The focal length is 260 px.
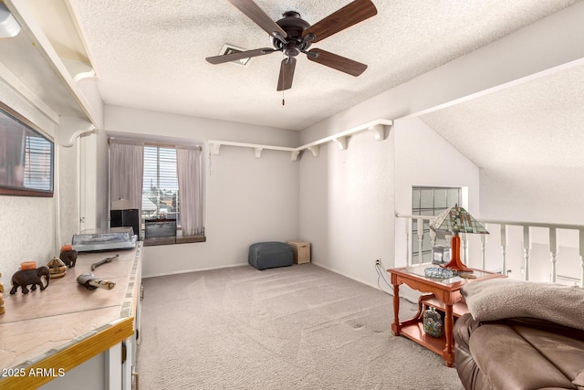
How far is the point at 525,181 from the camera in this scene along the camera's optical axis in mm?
3523

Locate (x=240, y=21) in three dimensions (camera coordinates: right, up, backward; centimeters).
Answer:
(-39, 130, -194)

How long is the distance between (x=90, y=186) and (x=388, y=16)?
3.34m

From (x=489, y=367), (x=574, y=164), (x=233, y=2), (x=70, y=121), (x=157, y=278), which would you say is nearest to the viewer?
(x=489, y=367)

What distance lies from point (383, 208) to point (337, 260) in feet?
4.10

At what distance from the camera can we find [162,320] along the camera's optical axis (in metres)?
2.45

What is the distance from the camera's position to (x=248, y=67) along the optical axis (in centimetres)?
258

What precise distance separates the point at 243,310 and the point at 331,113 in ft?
10.0

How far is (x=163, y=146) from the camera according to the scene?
4.16 m

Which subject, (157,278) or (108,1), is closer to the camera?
(108,1)

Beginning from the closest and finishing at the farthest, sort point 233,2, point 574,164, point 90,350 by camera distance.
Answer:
1. point 90,350
2. point 233,2
3. point 574,164

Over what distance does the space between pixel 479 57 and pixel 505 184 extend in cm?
238

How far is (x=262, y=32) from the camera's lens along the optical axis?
2084 millimetres

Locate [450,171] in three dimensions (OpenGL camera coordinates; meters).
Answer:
(2.33, 0.35, -3.81)

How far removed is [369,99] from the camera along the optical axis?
3488 mm

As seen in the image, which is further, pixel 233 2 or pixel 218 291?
pixel 218 291

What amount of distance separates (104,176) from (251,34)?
9.92ft

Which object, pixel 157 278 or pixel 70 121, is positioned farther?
pixel 157 278

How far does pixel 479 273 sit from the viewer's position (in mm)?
2072

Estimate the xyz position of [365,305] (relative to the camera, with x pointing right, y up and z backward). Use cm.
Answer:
(79, -119, -279)

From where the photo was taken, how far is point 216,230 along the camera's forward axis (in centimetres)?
428

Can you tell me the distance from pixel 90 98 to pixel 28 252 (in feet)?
6.65

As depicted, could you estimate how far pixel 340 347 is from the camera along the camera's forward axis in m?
2.00
